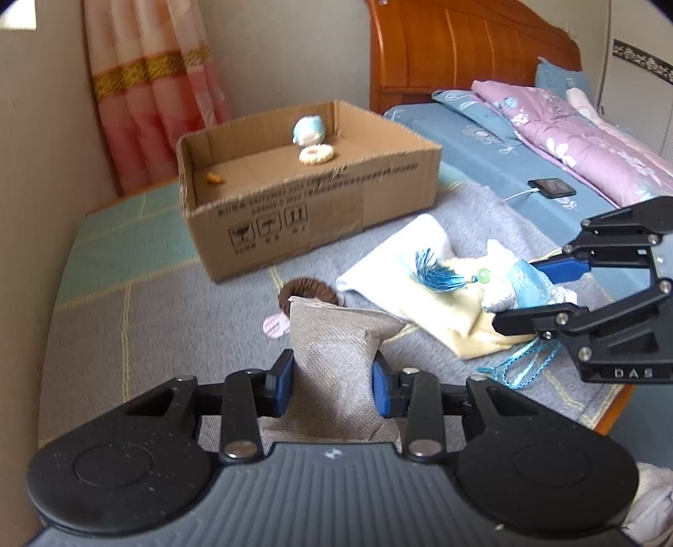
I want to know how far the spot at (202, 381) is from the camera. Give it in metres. 0.207
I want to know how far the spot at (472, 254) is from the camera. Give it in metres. 0.295
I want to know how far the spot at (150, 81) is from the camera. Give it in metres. 0.528
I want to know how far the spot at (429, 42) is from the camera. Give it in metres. 0.937
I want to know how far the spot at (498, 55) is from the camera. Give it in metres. 1.049
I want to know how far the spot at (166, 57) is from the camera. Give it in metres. 0.512
